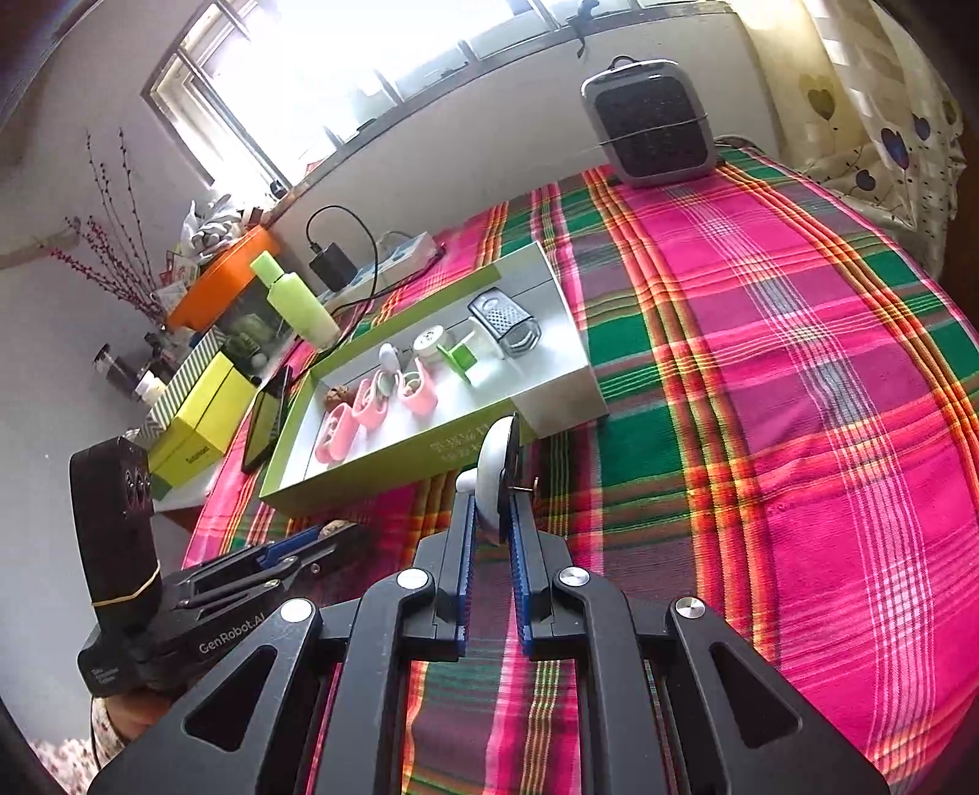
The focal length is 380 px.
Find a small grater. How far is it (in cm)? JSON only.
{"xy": [504, 321], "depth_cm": 22.9}
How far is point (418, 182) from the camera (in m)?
0.549
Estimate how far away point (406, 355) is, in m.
0.304
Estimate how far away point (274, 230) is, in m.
0.621
